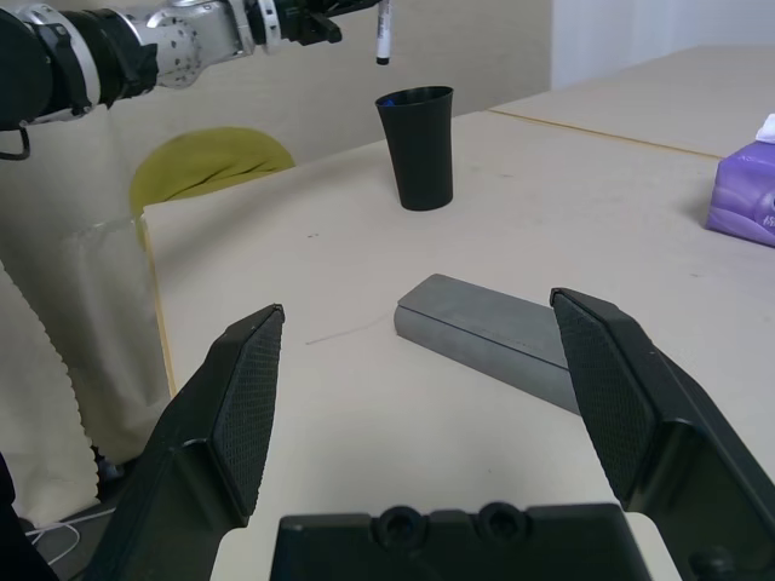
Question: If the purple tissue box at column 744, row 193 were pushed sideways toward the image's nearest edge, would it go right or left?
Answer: right

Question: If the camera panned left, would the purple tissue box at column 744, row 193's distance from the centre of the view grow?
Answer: yes

